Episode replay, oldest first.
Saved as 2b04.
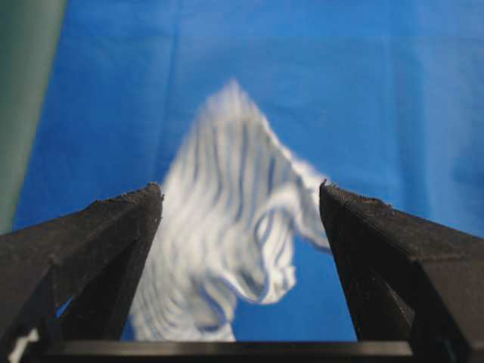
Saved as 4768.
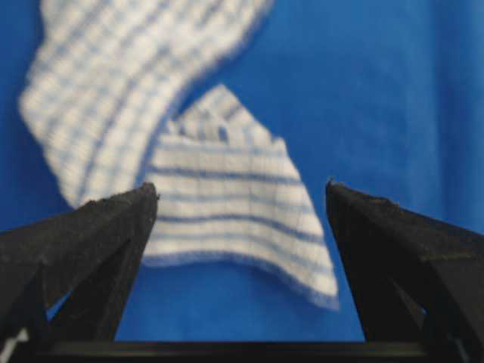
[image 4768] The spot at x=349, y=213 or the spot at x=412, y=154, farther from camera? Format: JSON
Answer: {"result": "spot at x=412, y=154"}
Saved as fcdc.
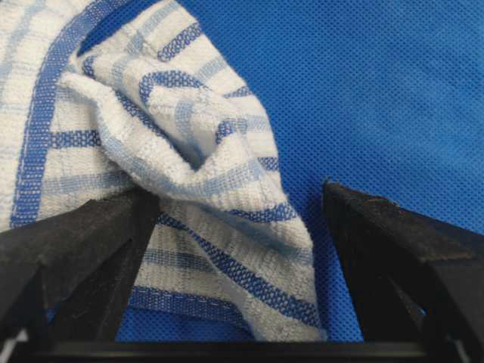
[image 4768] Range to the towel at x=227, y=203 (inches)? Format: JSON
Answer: {"result_in": 10.5}
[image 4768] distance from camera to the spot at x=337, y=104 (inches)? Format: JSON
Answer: {"result_in": 11.0}
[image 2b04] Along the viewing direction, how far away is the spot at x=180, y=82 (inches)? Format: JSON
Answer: {"result_in": 23.6}
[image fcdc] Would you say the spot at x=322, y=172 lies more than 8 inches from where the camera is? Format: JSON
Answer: {"result": false}
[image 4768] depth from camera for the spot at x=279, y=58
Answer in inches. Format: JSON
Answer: {"result_in": 11.3}
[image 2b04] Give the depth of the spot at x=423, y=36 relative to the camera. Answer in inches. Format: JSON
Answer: {"result_in": 23.5}
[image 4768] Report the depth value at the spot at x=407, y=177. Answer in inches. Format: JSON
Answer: {"result_in": 10.6}
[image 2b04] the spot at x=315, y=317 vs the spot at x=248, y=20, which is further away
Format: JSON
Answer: {"result": "spot at x=248, y=20"}
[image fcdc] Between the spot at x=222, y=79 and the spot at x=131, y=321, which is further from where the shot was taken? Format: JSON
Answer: {"result": "spot at x=131, y=321"}
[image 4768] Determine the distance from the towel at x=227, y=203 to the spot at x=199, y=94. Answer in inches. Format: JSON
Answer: {"result_in": 2.7}
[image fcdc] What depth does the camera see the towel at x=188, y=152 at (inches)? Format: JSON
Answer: {"result_in": 5.5}
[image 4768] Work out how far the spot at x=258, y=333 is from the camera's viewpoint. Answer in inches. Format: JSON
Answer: {"result_in": 10.0}
